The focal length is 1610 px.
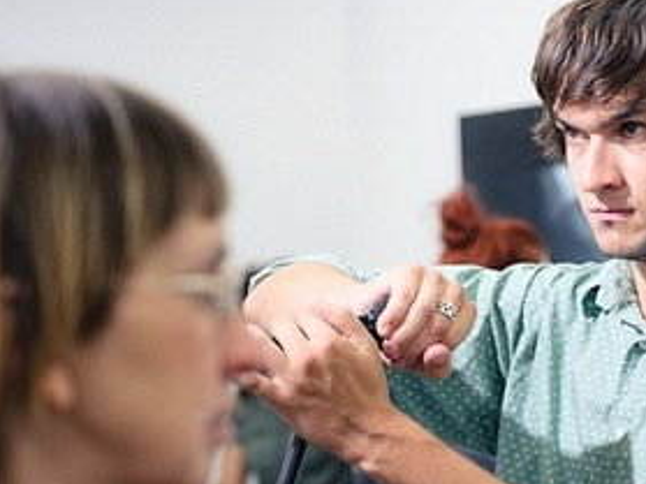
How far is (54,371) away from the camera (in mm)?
725

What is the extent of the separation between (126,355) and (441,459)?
1.81ft

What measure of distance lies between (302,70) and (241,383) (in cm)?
23

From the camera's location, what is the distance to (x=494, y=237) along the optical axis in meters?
2.35

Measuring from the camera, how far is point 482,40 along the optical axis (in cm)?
275

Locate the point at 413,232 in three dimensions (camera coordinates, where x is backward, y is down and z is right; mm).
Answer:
(-3072, -18, 172)

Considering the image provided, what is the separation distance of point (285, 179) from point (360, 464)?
0.81 feet

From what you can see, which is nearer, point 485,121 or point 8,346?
point 8,346

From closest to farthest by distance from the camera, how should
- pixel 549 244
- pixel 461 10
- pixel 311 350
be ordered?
pixel 311 350 → pixel 461 10 → pixel 549 244

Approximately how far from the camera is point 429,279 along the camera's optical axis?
4.33ft

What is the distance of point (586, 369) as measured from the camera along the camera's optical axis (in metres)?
1.54

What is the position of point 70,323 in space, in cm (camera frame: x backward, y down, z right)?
(-72, 4, -11)

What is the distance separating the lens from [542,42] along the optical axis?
159 centimetres

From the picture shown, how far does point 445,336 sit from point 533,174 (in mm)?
1890

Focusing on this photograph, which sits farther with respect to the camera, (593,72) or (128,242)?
(593,72)

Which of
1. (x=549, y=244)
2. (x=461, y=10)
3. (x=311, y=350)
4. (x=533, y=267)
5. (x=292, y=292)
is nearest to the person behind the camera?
(x=311, y=350)

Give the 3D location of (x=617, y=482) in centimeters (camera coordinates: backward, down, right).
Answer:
(-150, 23, 28)

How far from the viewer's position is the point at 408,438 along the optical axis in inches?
48.7

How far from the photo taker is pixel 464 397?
1.61 meters

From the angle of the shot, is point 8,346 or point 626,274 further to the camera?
point 626,274

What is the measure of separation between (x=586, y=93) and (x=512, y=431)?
1.11 ft

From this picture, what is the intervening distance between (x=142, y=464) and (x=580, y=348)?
2.84 ft

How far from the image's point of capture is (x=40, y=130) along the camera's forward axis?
74 cm
